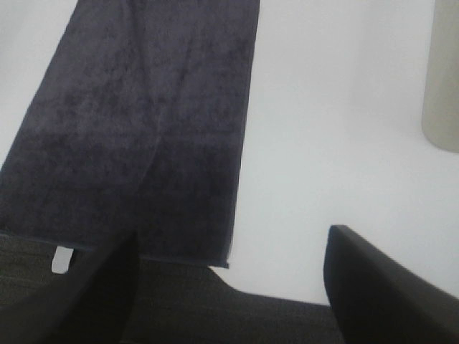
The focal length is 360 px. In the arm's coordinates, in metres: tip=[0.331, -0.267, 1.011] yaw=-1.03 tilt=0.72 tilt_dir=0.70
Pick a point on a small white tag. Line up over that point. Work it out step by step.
Small white tag: pixel (62, 259)
Where the gripper would land: (259, 276)
Offset right in the image: about -0.220 m
Offset up in the image: about 0.021 m
Image right, in the arm's axes = (cos(yaw), sin(yaw)) = (cos(-1.03), sin(-1.03)) = (0.515, -0.857)
Image up, in the arm's axes = (-sin(yaw), cos(yaw)) = (0.857, 0.515)
Move = offset right * image right + offset up * image up = -0.220 * (0.515, -0.857) + 0.021 * (0.857, 0.515) = (-0.095, 0.199) m
Target = tip + move = (0.331, -0.267) + (-0.095, 0.199) = (0.236, -0.068) m
Length of the move = sqrt((-0.095)^2 + 0.199^2) = 0.221 m
Lined up already (within 0.02 m)? 0.221 >= 0.02, so no
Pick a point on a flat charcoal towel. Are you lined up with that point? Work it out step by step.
Flat charcoal towel: pixel (144, 129)
Where the gripper would land: (259, 276)
Offset right in the image: about -0.140 m
Offset up in the image: about 0.179 m
Image right, in the arm's axes = (cos(yaw), sin(yaw)) = (cos(-1.03), sin(-1.03)) = (0.515, -0.857)
Image up, in the arm's axes = (-sin(yaw), cos(yaw)) = (0.857, 0.515)
Move = offset right * image right + offset up * image up = -0.140 * (0.515, -0.857) + 0.179 * (0.857, 0.515) = (0.081, 0.212) m
Target = tip + move = (0.331, -0.267) + (0.081, 0.212) = (0.412, -0.055) m
Length of the move = sqrt(0.081^2 + 0.212^2) = 0.227 m
Lined up (within 0.02 m)? 0.227 >= 0.02, so no
